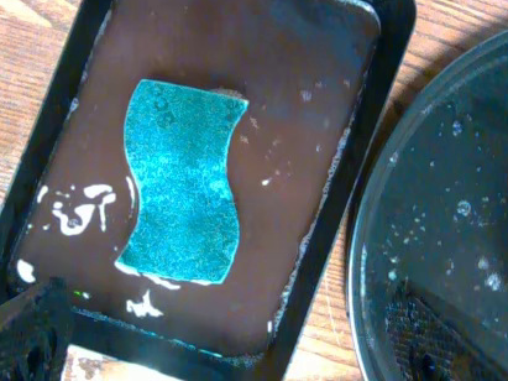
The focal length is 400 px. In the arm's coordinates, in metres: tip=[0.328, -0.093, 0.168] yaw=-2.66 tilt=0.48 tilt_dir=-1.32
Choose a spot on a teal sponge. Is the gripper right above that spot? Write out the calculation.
Teal sponge: at (182, 181)
Going straight down, the gripper lands at: (200, 213)
Offset right in the image ≈ -0.012 m
Offset up in the image ≈ 0.021 m
Image right, in the arm's axes = (cos(yaw), sin(yaw)) = (cos(-2.66), sin(-2.66)) = (-0.886, -0.463)
Image up, in the arm's axes = (-sin(yaw), cos(yaw)) = (0.463, -0.886)
Move = offset right · image right + offset up · image up = -0.012 · (-0.886, -0.463) + 0.021 · (0.463, -0.886) = (0.020, -0.013) m
Target = tip + move = (0.328, -0.093) + (0.020, -0.013) = (0.348, -0.106) m
Length of the move = √(0.020² + (-0.013)²) = 0.024 m
Lined up (within 0.02 m)? 0.024 ≥ 0.02, so no
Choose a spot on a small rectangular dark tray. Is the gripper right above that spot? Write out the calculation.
Small rectangular dark tray: at (79, 97)
Going straight down, the gripper lands at: (200, 213)
Offset right in the image ≈ -0.077 m
Offset up in the image ≈ 0.074 m
Image right, in the arm's axes = (cos(yaw), sin(yaw)) = (cos(-2.66), sin(-2.66)) = (-0.886, -0.463)
Image up, in the arm's axes = (-sin(yaw), cos(yaw)) = (0.463, -0.886)
Move = offset right · image right + offset up · image up = -0.077 · (-0.886, -0.463) + 0.074 · (0.463, -0.886) = (0.102, -0.030) m
Target = tip + move = (0.328, -0.093) + (0.102, -0.030) = (0.430, -0.123) m
Length of the move = √(0.102² + (-0.030)²) = 0.106 m
Lined up (within 0.02 m)? 0.106 ≥ 0.02, so no
